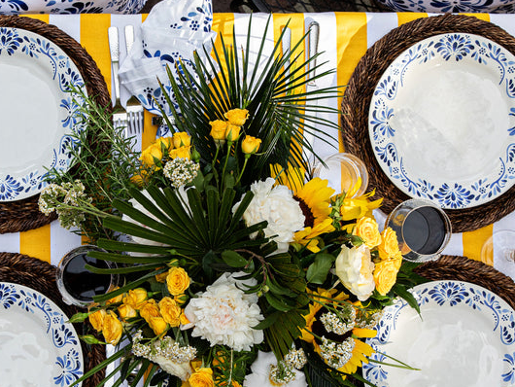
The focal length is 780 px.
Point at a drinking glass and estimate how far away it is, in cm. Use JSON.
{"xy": [420, 229], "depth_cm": 115.2}
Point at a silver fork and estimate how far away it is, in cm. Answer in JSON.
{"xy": [133, 100], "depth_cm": 123.3}
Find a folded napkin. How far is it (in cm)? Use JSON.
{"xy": [166, 45], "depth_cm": 118.6}
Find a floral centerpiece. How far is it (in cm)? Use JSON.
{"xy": [238, 254], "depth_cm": 90.0}
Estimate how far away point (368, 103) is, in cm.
122.6
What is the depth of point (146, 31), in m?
1.196
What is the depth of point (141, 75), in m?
1.193
